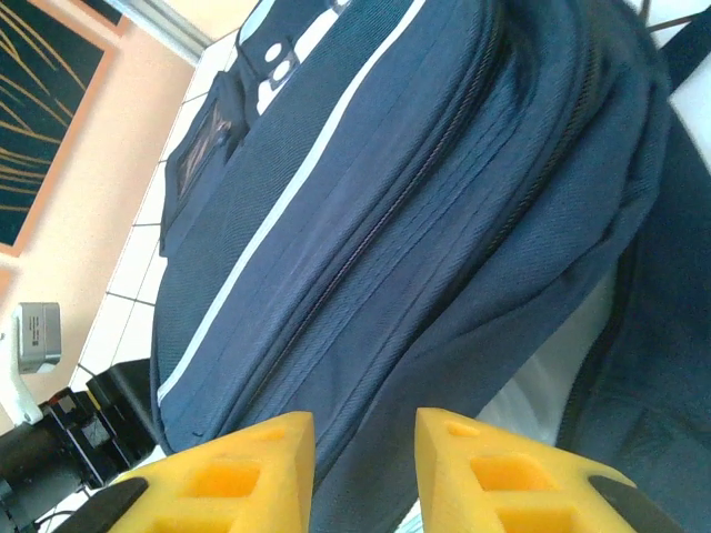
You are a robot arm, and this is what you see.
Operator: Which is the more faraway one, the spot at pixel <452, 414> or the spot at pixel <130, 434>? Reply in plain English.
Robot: Between the spot at pixel <452, 414> and the spot at pixel <130, 434>, the object deeper in the scene is the spot at pixel <130, 434>.
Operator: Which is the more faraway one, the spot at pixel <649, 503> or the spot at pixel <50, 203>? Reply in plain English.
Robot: Between the spot at pixel <649, 503> and the spot at pixel <50, 203>, the object deeper in the scene is the spot at pixel <50, 203>.
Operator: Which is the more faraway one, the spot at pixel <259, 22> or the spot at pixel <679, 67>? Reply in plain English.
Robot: Between the spot at pixel <259, 22> and the spot at pixel <679, 67>, the object deeper in the scene is the spot at pixel <259, 22>.
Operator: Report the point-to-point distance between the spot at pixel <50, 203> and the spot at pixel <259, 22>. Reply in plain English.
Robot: The segment joining the spot at pixel <50, 203> and the spot at pixel <259, 22> has a length of 42.3 centimetres.
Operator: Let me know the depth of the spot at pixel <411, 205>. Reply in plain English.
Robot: The spot at pixel <411, 205> has a depth from the camera of 11.4 centimetres.
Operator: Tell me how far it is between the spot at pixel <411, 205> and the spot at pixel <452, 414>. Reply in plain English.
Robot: The distance of the spot at pixel <411, 205> from the spot at pixel <452, 414> is about 5.4 centimetres.
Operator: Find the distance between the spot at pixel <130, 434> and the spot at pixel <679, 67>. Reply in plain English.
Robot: The spot at pixel <130, 434> and the spot at pixel <679, 67> sit about 37.1 centimetres from each other.
